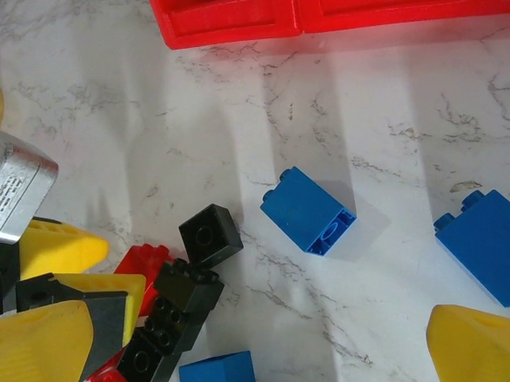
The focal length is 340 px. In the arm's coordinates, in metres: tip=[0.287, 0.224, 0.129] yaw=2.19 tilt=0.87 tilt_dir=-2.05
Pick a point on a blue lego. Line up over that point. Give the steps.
Blue lego: pixel (308, 209)
Where the gripper would land: (358, 311)
Offset right in the picture ≈ -0.014 m
Offset up in the picture ≈ 0.052 m
Picture right, in the arm's axes = (cos(yaw), sin(yaw)) = (cos(2.19), sin(2.19)) = (-0.580, 0.814)
Picture up, in the arm's axes = (-sin(yaw), cos(yaw)) = (-0.814, -0.580)
Move = offset right * picture right + offset up * picture up = -0.014 * (-0.580, 0.814) + 0.052 * (-0.814, -0.580) = (-0.034, -0.042) m
New position = tip + move = (0.287, 0.224) + (-0.034, -0.042) = (0.253, 0.182) m
Distance to move = sqrt((-0.034)^2 + (-0.042)^2) = 0.054 m
Already lined up (within 0.02 m)? 0.054 >= 0.02, so no
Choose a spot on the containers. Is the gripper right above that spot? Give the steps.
Containers: pixel (241, 12)
Where the gripper would land: (358, 311)
Offset right in the picture ≈ -0.052 m
Offset up in the picture ≈ 0.193 m
Picture right, in the arm's axes = (cos(yaw), sin(yaw)) = (cos(2.19), sin(2.19)) = (-0.580, 0.814)
Picture up, in the arm's axes = (-sin(yaw), cos(yaw)) = (-0.814, -0.580)
Move = offset right * picture right + offset up * picture up = -0.052 * (-0.580, 0.814) + 0.193 * (-0.814, -0.580) = (-0.127, -0.154) m
New position = tip + move = (0.287, 0.224) + (-0.127, -0.154) = (0.160, 0.070) m
Distance to move = sqrt((-0.127)^2 + (-0.154)^2) = 0.200 m
Lined up (within 0.02 m)? 0.200 >= 0.02, so no
